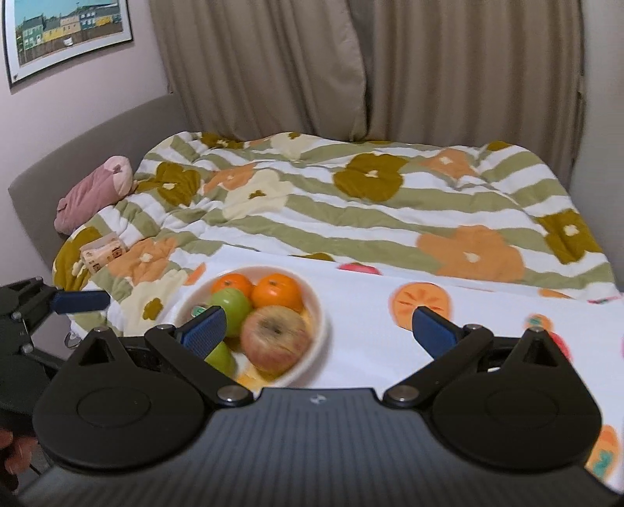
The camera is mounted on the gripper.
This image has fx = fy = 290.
* **point (346,107) z-depth:** 112.5 centimeters
* **how much farther point (146,174) is than point (350,281):** 70.8 centimeters
* **point (206,338) camera distance:** 10.5 centimeters
* **direct distance point (350,281)–point (453,94):** 108.9 centimeters
* **nearest to cam (point (453,94)|point (329,321)):** point (329,321)
* **point (136,24) observed depth:** 104.1 centimeters
